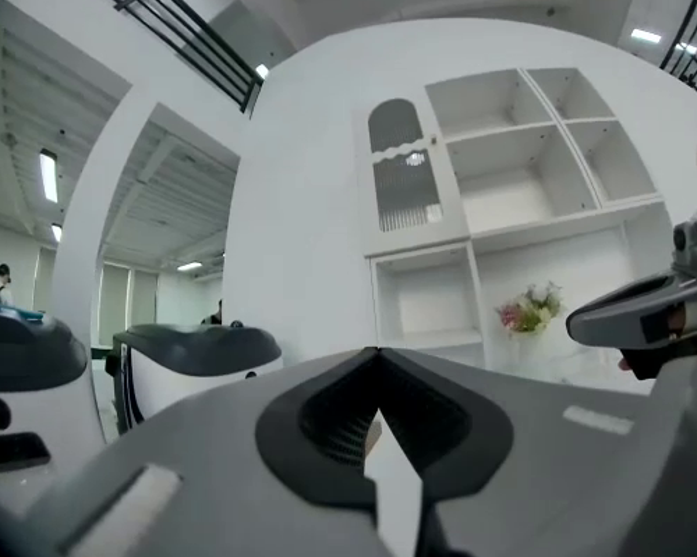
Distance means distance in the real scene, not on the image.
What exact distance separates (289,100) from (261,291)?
55.85 inches

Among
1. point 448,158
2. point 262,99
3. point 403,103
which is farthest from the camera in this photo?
point 262,99

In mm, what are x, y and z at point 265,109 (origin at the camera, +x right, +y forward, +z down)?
(-756, 1421, -1410)

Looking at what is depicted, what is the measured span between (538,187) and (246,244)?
4.941ft

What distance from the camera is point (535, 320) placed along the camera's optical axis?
39.8cm

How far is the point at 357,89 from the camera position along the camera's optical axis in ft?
3.136

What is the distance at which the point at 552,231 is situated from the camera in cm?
43.6

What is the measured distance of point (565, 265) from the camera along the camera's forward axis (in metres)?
0.504

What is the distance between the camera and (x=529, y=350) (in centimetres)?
43.3

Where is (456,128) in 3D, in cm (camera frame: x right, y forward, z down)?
(46.3, 70.4, -65.3)

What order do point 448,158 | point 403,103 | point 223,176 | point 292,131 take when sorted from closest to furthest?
point 448,158 → point 403,103 → point 292,131 → point 223,176

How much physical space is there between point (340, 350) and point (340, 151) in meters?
0.945

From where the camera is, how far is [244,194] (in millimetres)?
1318

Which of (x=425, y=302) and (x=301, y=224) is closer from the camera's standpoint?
(x=425, y=302)

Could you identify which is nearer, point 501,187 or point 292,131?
point 501,187

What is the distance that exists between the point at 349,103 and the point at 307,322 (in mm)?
1209

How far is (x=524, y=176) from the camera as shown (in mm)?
577

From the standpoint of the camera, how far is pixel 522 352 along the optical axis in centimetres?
45.0

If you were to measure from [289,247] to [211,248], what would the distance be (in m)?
3.437

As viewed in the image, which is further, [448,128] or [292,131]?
[292,131]

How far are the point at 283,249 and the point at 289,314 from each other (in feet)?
1.057

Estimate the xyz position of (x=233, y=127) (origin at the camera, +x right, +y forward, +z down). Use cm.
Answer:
(-96.7, 135.3, -117.5)

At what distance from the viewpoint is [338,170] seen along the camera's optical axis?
0.945 metres
